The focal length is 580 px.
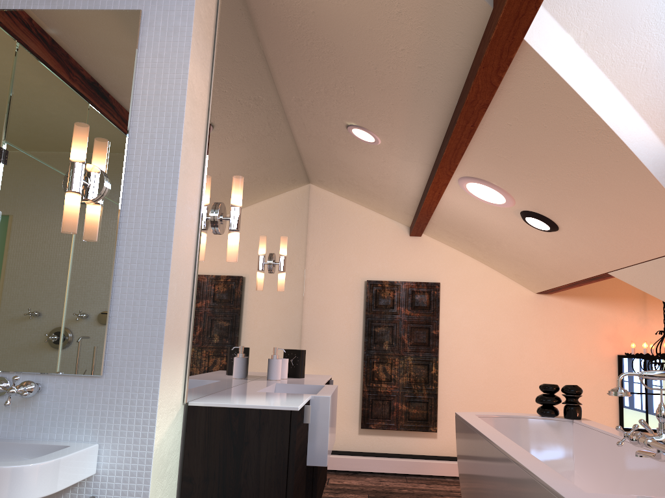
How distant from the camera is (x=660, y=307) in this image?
4970mm

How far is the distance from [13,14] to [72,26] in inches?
8.2

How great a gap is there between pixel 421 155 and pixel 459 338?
2.21 meters

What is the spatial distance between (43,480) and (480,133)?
222cm

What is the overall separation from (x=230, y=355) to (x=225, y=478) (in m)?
0.68

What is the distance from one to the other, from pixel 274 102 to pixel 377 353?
8.20ft

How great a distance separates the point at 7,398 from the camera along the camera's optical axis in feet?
5.52

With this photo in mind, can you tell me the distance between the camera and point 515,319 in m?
5.03

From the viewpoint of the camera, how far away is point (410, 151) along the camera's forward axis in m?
3.35

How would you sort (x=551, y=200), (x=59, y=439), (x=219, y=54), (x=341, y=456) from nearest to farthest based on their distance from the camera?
(x=59, y=439) → (x=219, y=54) → (x=551, y=200) → (x=341, y=456)

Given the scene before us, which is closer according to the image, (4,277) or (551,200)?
(4,277)

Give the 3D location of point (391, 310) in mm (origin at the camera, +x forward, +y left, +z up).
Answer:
(5048, -521, -342)

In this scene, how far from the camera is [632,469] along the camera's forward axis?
274 cm

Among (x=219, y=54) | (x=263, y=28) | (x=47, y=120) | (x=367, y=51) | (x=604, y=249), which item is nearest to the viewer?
(x=47, y=120)

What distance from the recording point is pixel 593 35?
6.72 feet

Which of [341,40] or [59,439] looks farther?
[341,40]

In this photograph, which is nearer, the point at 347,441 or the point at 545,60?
the point at 545,60

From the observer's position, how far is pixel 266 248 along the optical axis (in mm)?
3206

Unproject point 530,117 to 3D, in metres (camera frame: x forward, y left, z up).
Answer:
(2.34, -0.81, 0.63)

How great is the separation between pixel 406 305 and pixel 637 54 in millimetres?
3158

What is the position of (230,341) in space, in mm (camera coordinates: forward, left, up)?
(2442, 434, -295)

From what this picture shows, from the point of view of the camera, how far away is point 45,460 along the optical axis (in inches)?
55.4

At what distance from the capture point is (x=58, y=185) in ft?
5.75
